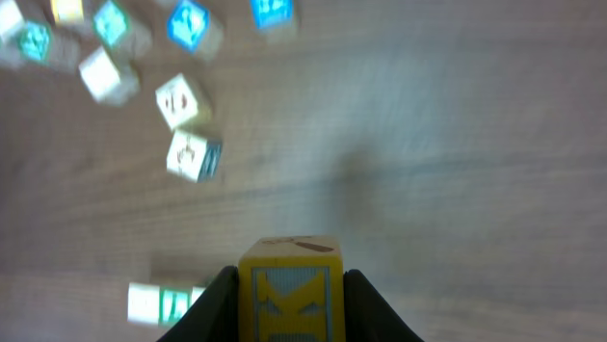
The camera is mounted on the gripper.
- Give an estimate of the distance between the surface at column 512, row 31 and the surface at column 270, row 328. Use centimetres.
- 27.4 centimetres
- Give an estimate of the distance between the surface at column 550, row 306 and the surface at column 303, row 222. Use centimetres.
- 20.4 centimetres
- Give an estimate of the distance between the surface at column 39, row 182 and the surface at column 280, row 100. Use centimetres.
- 26.8 centimetres
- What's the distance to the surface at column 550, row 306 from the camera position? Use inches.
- 9.5 inches
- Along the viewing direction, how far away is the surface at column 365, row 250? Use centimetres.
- 26.5 centimetres
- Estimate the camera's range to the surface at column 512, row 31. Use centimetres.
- 23.8 centimetres
